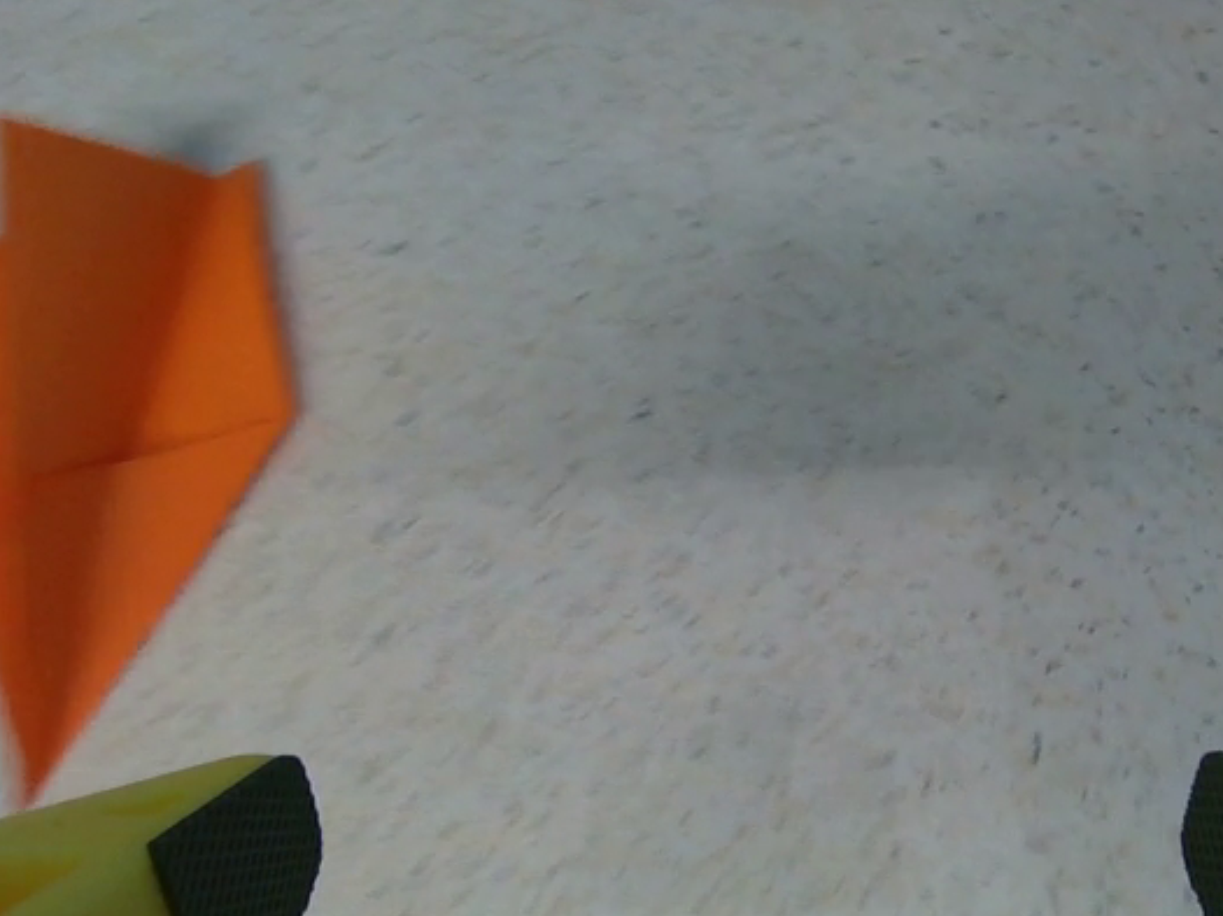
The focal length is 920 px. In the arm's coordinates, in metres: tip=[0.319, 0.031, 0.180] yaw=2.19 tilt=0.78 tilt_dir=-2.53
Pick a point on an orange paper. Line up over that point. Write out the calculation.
Orange paper: at (140, 383)
Going straight down, the gripper lands at: (745, 778)
Error right in the image ≈ -0.189 m
Error up in the image ≈ 0.117 m
Image right, in the arm's axes = (cos(yaw), sin(yaw)) = (cos(2.19), sin(2.19)) = (-0.580, 0.814)
Image up, in the arm's axes = (-sin(yaw), cos(yaw)) = (-0.814, -0.580)
Move = error right × image right + error up × image up = -0.189 × (-0.580, 0.814) + 0.117 × (-0.814, -0.580) = (0.014, -0.222) m
Target = tip + move = (0.319, 0.031) + (0.014, -0.222) = (0.333, -0.191) m
Length of the move = √(0.014² + (-0.222)²) = 0.222 m
Lined up before the move (within 0.02 m)? 0.222 ≥ 0.02, so no
